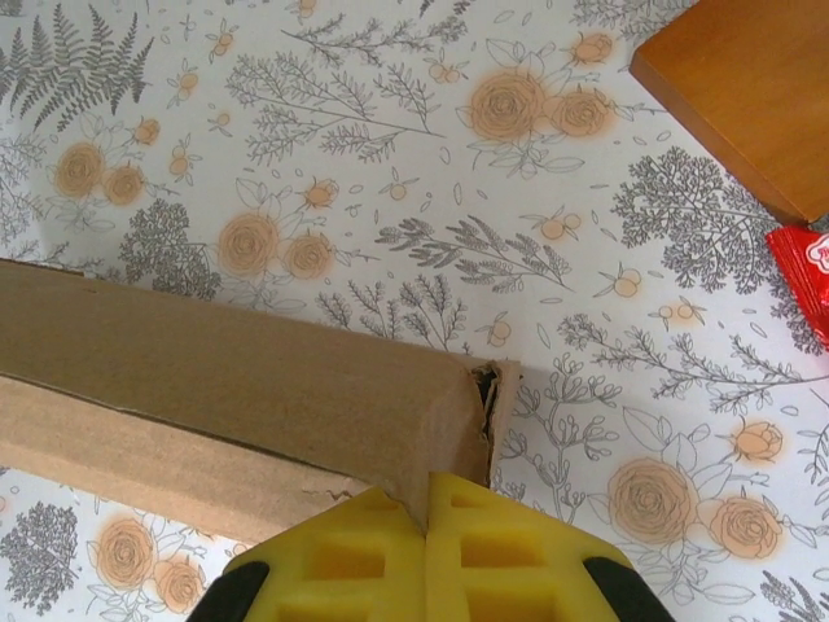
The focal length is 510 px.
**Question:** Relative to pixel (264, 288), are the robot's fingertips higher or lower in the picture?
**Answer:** The robot's fingertips are lower in the picture.

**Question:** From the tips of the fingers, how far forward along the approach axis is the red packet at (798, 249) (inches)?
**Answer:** Estimated 5.8 in.

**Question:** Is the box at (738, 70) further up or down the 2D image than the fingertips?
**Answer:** The box at (738, 70) is further up in the 2D image.

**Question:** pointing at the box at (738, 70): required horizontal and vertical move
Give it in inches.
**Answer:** 6.2 in to the right and 2.9 in up.

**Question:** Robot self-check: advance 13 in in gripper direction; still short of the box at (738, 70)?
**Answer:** no

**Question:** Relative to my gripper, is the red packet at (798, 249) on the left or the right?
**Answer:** right

